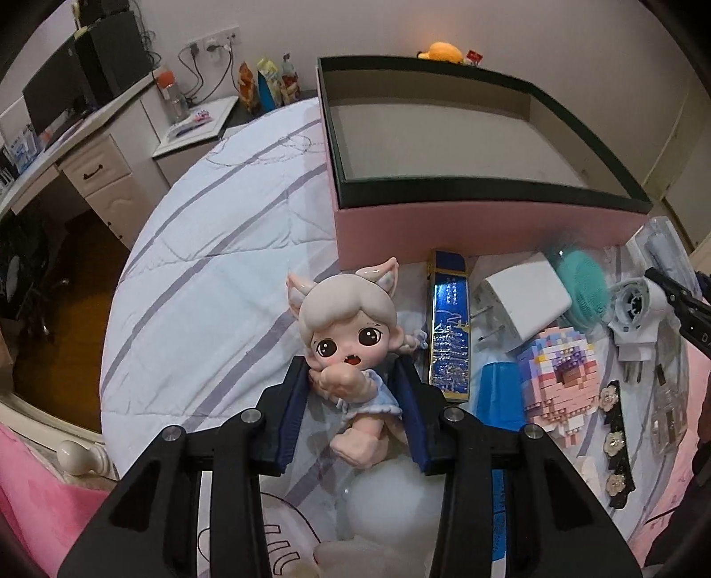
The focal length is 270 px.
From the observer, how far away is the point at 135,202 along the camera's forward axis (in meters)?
0.758

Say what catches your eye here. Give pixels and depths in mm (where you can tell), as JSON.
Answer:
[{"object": "desk", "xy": [89, 147]}, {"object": "teal brush", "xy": [582, 289], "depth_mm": 119}, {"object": "striped bedsheet", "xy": [213, 276], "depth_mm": 149}, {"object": "blue pack", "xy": [449, 329], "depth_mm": 122}, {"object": "white charger", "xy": [520, 303], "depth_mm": 121}, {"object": "doll", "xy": [350, 337], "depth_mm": 100}]

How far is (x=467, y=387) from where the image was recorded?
109mm

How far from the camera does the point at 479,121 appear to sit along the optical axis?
241 millimetres

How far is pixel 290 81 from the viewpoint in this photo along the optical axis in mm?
777

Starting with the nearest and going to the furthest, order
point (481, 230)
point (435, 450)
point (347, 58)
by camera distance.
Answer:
point (435, 450) < point (481, 230) < point (347, 58)

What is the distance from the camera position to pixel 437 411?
3.02 inches

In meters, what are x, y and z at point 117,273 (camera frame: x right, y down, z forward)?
(-1.174, -0.100, 1.022)

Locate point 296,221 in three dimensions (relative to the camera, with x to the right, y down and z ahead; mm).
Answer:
(-33, -45, 168)

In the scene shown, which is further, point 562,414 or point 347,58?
point 347,58

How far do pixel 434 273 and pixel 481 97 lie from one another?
28.7 cm

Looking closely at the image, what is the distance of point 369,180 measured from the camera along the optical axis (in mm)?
105

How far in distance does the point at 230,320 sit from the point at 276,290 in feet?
0.098

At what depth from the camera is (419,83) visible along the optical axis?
0.784ft

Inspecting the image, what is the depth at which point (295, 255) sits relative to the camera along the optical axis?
155mm

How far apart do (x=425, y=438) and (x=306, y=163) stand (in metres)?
0.202

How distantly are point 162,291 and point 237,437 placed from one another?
126 mm

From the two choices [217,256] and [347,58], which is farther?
[347,58]
